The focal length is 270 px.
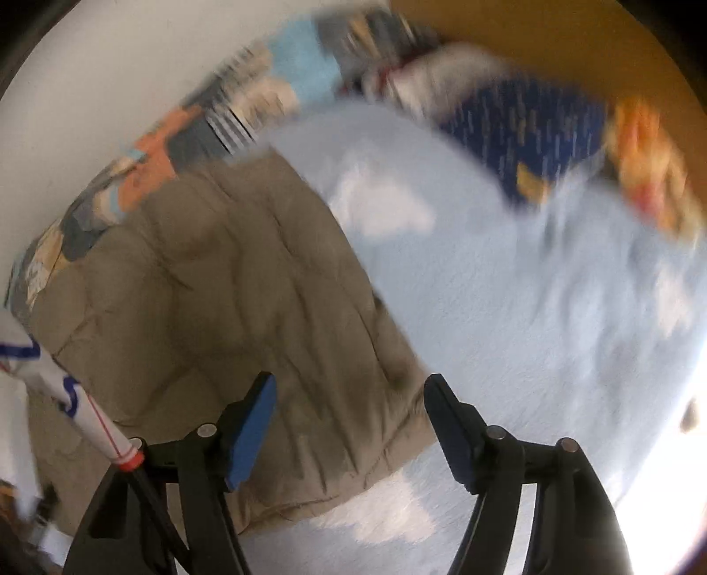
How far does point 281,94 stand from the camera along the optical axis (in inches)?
17.24

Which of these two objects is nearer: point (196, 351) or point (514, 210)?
point (196, 351)

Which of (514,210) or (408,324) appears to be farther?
(514,210)

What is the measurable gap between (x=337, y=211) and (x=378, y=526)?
1.002 ft

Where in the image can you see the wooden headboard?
(552, 40)

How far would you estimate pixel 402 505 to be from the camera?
148 millimetres

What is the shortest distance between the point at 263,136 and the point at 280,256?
506 mm

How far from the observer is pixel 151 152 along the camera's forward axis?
1.513 feet

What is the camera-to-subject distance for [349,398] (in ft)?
0.429

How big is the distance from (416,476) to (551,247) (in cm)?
25.7

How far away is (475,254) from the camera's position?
0.239 metres

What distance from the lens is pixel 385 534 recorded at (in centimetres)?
13.8

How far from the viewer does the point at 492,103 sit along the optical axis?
29.9 cm

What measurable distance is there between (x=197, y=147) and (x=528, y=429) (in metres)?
0.687

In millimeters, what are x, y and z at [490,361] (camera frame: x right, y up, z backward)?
(108, -42, -183)

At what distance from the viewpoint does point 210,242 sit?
176 mm

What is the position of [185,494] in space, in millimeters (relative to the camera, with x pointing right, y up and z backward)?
(-39, -45, -44)

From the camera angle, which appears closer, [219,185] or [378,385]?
[378,385]
